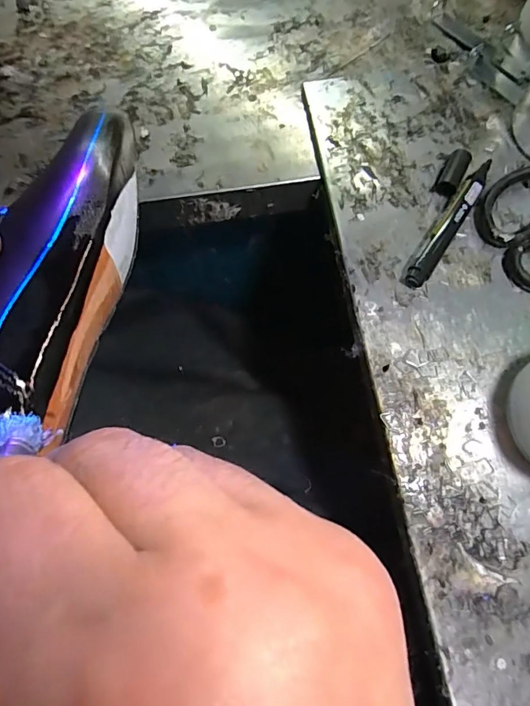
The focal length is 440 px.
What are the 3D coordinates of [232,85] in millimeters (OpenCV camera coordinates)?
(-29, -240, 398)

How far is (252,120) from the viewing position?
1.261 ft

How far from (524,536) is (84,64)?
519 mm

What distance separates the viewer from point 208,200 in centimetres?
37.3

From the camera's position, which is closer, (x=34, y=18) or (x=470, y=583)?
(x=470, y=583)

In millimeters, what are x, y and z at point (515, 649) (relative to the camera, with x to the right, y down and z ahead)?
(151, 179, 264)

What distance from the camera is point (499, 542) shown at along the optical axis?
0.925 feet

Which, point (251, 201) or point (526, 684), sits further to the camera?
point (251, 201)

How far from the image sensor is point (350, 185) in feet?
1.18

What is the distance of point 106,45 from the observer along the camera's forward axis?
41.3cm

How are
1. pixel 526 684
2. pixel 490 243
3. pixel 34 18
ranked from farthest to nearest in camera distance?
pixel 34 18, pixel 490 243, pixel 526 684

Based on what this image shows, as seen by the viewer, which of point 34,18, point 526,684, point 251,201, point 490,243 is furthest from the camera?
point 34,18

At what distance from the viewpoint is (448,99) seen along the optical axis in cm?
38.5

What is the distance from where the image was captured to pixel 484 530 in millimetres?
284

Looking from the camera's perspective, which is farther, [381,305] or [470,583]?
[381,305]

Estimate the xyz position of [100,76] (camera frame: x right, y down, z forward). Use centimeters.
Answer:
(-14.8, -24.9, 40.0)

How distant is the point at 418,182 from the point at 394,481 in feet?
0.78

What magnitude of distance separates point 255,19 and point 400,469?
429mm

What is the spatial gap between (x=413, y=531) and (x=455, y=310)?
15.9 centimetres

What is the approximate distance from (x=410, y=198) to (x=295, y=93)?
0.466ft

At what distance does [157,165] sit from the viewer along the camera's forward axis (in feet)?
1.22

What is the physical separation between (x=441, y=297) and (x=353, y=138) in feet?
0.52

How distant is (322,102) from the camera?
38.2 cm
